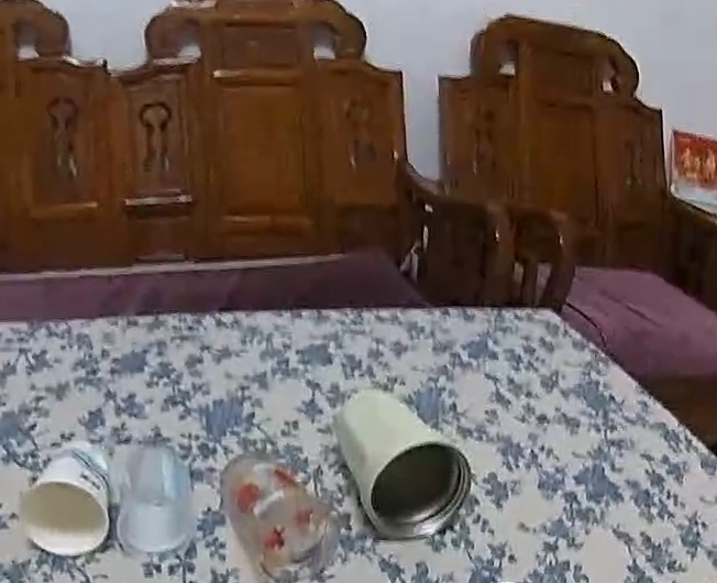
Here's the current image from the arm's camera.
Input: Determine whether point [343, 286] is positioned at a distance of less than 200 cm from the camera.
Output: Yes.
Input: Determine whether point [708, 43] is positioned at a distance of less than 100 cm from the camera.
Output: No.
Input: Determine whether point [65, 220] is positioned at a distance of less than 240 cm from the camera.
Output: Yes.
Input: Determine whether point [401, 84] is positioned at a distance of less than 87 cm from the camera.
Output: No.
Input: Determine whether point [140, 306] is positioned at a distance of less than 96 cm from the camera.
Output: No.
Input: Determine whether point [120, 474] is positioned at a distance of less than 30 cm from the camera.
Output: No.
